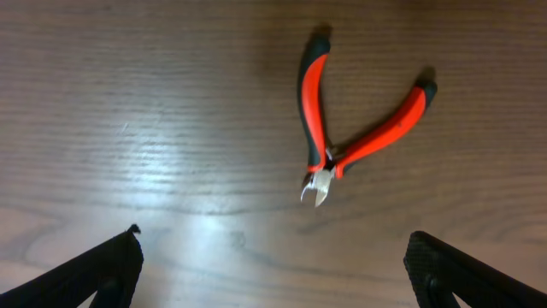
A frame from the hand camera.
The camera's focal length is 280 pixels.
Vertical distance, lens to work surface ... 17.2 centimeters
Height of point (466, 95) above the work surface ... 0.0 centimeters
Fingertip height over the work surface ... 10.0 centimeters
